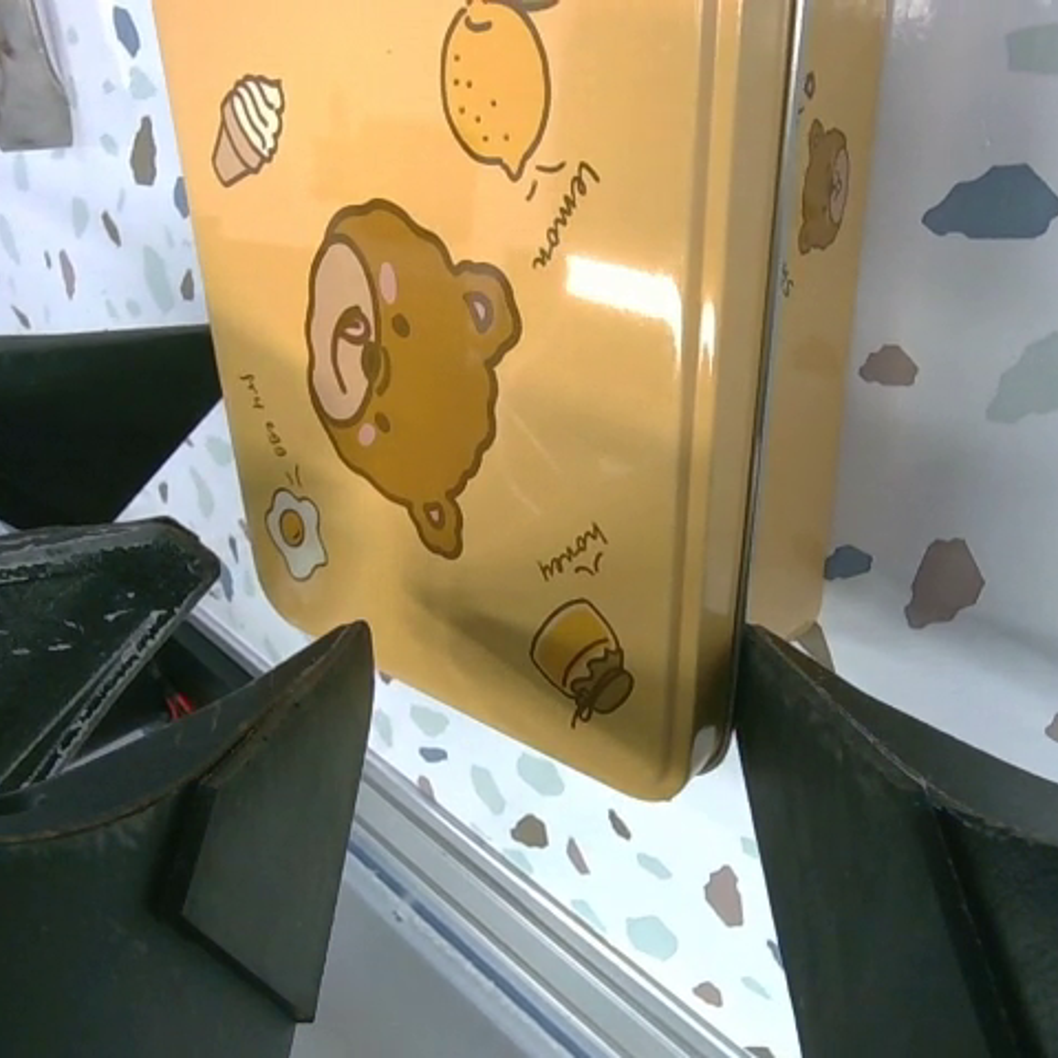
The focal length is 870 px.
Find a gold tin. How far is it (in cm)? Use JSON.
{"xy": [488, 221], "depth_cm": 12.2}
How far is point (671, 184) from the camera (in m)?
0.10
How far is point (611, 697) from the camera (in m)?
0.14
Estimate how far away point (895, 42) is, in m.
0.14
